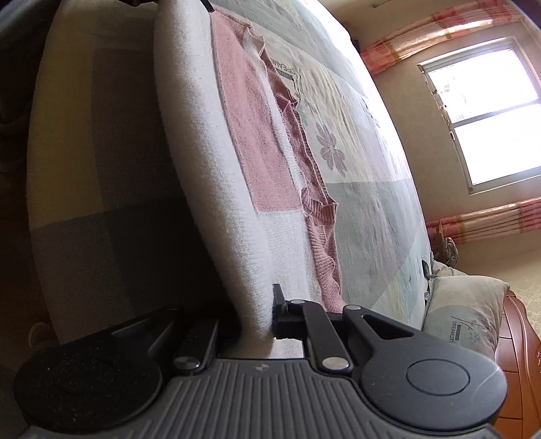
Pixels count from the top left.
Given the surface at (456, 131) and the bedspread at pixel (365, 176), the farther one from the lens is the surface at (456, 131).
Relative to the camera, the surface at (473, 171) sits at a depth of 1.77 m.
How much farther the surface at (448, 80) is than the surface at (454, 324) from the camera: 1.03 m.
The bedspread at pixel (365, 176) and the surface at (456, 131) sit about 2.24 m from each other.
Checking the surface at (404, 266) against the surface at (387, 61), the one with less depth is the surface at (404, 266).
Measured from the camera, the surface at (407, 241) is 0.76 m away.
